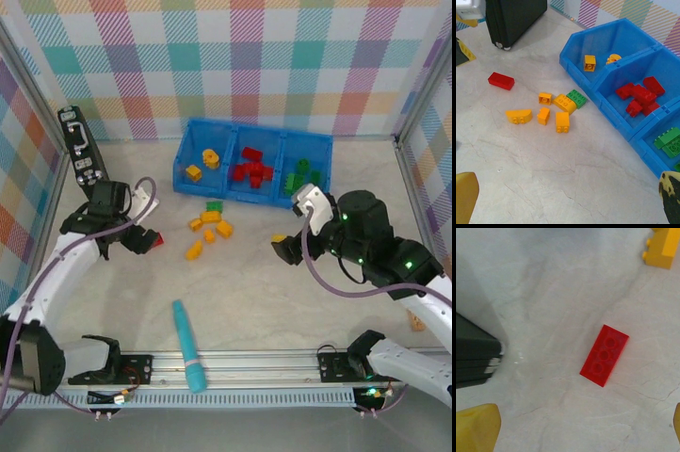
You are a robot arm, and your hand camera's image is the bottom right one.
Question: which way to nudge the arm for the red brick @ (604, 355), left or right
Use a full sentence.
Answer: Horizontally, the red brick @ (604, 355) is offset from the gripper to the right.

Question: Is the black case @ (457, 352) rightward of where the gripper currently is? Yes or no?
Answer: no

